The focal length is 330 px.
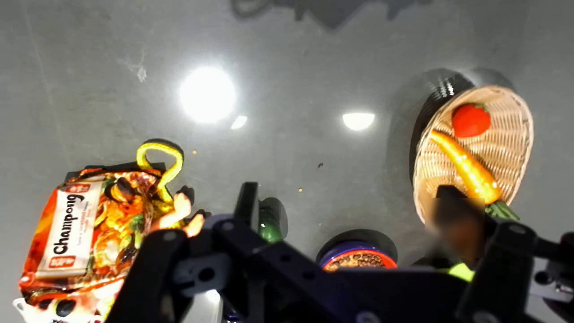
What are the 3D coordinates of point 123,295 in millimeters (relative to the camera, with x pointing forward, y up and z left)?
(82, -33, 41)

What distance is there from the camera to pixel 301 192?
0.503m

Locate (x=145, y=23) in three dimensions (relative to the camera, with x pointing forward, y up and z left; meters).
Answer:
(0.392, 0.165, 0.170)

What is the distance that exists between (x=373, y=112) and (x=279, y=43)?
0.162m

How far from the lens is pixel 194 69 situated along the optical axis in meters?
0.418

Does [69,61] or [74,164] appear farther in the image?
[74,164]

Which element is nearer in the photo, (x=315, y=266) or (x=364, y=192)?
(x=315, y=266)

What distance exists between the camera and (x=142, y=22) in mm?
392

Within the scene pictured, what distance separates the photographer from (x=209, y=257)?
10.9 cm

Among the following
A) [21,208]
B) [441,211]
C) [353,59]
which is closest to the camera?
[441,211]

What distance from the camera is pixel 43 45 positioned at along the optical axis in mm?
393

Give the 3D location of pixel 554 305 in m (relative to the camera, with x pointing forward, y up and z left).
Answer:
(0.115, -0.050, -0.093)

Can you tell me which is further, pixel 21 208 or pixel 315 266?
pixel 21 208

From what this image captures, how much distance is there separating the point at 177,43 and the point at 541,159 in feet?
1.880

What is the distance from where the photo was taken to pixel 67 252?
399 millimetres

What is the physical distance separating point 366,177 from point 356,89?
138mm

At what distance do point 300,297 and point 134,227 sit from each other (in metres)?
0.394

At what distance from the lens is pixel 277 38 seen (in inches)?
16.26

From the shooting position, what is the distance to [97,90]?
16.47 inches

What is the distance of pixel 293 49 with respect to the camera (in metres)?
0.420

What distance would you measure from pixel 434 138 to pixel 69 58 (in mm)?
488

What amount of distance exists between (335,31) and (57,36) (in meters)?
0.334

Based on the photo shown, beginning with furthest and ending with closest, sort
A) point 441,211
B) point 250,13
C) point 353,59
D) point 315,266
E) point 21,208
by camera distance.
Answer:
point 21,208 → point 353,59 → point 250,13 → point 441,211 → point 315,266
